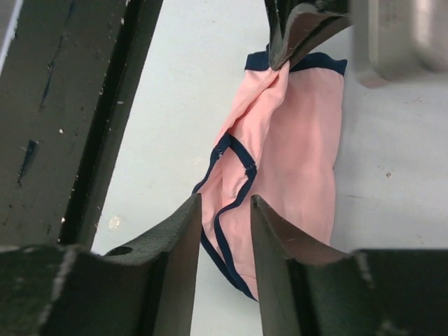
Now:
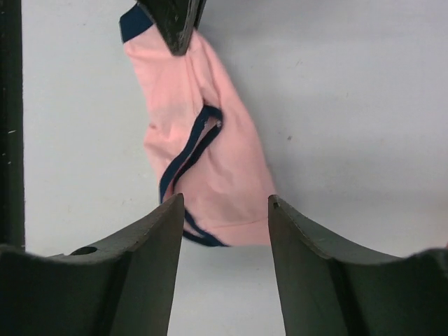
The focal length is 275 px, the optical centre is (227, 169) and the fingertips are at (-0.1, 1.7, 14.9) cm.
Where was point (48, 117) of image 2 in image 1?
[157, 97]
